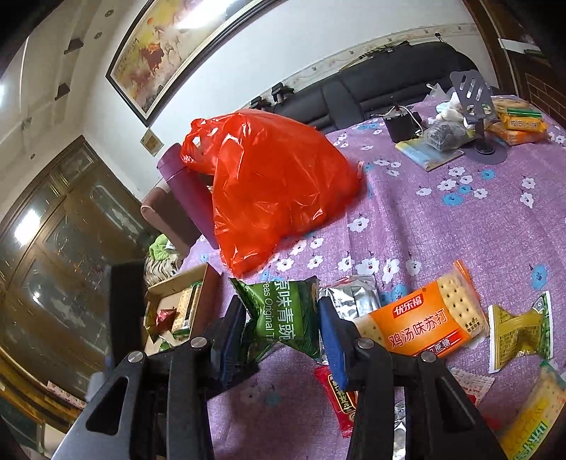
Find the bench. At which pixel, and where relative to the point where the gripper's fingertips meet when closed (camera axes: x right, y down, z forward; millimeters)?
(442, 226), offset (171, -55, 52)

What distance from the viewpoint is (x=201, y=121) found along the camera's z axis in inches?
10.53

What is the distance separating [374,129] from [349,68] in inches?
41.71

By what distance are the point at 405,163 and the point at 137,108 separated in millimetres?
2601

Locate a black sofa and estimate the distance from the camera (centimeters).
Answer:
(400,88), 86.7 centimeters

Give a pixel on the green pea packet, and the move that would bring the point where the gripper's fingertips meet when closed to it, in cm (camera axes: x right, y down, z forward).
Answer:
(283, 318), offset (0.1, 0.0, -2.7)

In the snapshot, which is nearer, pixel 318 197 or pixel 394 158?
pixel 318 197

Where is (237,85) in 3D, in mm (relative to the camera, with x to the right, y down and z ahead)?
(-332, -1251, 1359)

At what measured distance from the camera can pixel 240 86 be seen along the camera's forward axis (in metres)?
1.361

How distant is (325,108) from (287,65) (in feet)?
1.603

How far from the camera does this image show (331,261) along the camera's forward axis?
0.249 metres

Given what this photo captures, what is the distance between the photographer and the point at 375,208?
0.251m

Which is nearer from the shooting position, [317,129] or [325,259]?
[325,259]

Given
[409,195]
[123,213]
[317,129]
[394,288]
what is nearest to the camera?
[394,288]

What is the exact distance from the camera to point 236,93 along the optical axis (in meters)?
1.418

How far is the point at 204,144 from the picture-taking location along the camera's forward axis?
0.281 metres

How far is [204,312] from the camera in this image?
29.9 centimetres

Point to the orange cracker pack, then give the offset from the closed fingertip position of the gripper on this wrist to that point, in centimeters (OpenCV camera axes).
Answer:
[425,322], offset (10.0, 1.8, -1.0)

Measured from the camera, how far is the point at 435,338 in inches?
4.31

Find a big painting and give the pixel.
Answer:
(170, 53)

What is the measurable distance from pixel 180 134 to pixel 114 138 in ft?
4.170

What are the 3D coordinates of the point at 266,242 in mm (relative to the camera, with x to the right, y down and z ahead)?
(-19, -2, 308)
